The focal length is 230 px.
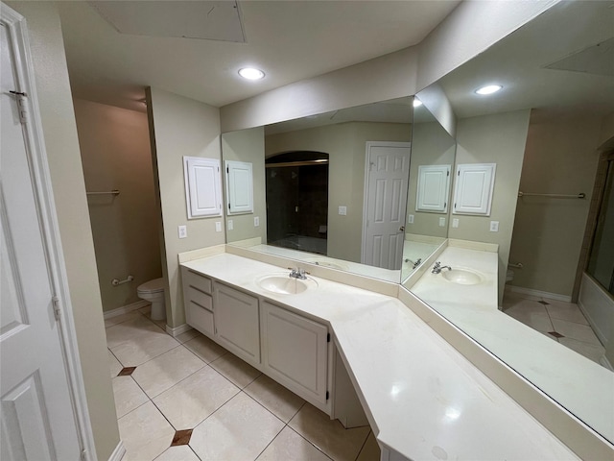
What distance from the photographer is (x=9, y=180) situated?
80 centimetres

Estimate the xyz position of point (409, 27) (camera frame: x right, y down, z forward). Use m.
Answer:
(0.51, -1.01, 1.17)

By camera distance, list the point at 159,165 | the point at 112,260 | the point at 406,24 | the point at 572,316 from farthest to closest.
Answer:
the point at 112,260
the point at 159,165
the point at 406,24
the point at 572,316

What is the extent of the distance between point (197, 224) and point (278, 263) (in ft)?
3.10

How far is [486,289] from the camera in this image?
3.76 ft

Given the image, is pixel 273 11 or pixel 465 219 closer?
pixel 273 11

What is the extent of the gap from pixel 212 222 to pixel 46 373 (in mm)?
1704

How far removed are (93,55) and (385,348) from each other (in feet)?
7.77

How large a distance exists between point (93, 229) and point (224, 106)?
194 centimetres

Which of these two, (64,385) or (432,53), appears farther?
(432,53)

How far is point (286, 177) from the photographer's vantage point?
2.30 m

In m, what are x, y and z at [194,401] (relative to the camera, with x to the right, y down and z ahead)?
(-0.79, 1.21, 1.64)

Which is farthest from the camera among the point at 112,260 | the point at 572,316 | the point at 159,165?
the point at 112,260

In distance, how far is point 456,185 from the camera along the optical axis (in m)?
1.34

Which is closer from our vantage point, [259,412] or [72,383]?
[72,383]

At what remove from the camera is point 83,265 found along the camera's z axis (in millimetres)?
1095

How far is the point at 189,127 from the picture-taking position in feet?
7.20

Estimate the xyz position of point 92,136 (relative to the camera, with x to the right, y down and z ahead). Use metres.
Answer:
(-2.22, -0.97, 2.41)

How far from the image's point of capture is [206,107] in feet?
7.55

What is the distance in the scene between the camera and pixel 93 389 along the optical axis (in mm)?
1146

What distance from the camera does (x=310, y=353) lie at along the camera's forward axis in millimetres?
1433

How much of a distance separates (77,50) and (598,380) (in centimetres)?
273

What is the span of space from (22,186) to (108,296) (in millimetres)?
2409
